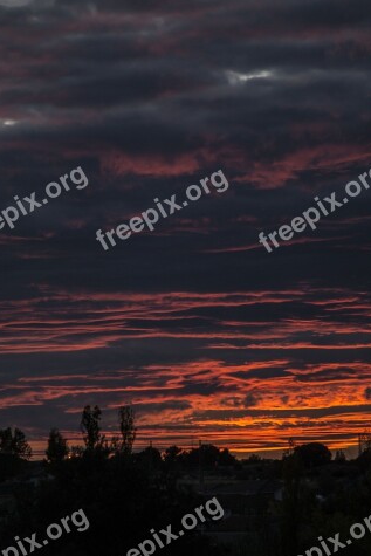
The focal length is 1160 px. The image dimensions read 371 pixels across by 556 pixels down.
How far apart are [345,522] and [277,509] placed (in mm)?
2932

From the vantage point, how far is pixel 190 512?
4746cm

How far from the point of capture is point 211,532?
73.5 meters

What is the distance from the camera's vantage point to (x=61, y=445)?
67.8 m

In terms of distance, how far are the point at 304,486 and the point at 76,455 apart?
39.5 feet

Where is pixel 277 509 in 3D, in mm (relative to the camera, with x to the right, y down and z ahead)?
(3975, 9962, 50173)

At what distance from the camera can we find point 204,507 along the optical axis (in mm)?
48643

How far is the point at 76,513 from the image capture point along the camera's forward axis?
45934 millimetres

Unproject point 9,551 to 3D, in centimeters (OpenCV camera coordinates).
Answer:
(-670, 1045, 4463)

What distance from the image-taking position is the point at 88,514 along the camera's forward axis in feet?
149

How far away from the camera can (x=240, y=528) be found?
77.7 meters

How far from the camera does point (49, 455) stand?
5929cm

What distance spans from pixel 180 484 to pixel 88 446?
172 inches

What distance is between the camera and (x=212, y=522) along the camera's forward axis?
47.8 metres

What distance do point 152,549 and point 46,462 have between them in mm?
10643

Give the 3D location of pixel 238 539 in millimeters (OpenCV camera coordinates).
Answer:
(2834, 14042, 62840)
